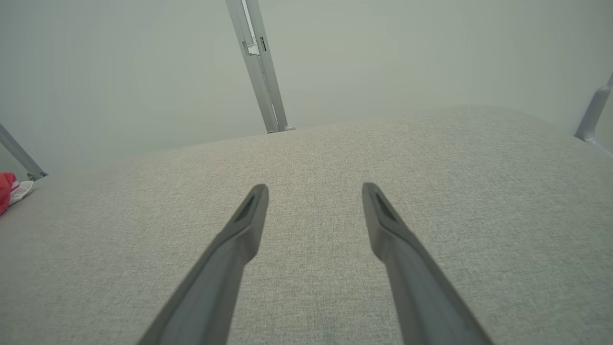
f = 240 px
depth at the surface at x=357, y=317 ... 163 mm.
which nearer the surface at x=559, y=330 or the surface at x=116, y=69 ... The surface at x=559, y=330.
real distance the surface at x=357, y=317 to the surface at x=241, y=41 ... 643 mm.
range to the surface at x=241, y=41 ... 594 mm.
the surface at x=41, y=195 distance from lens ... 397 mm.
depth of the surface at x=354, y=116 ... 710 mm.
